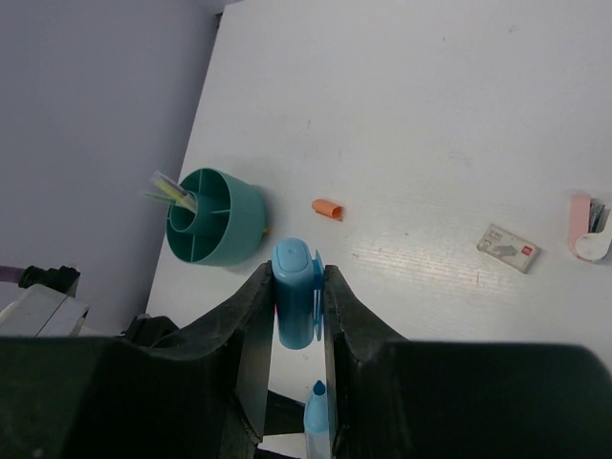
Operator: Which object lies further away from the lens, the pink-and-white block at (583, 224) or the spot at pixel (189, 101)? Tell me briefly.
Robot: Farther: the spot at pixel (189, 101)
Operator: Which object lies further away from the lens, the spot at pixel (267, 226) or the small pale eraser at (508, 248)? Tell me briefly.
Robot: Farther: the spot at pixel (267, 226)
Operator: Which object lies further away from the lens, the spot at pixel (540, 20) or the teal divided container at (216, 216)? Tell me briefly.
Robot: Farther: the teal divided container at (216, 216)
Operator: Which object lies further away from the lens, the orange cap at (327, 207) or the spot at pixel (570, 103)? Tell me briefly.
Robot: Farther: the orange cap at (327, 207)
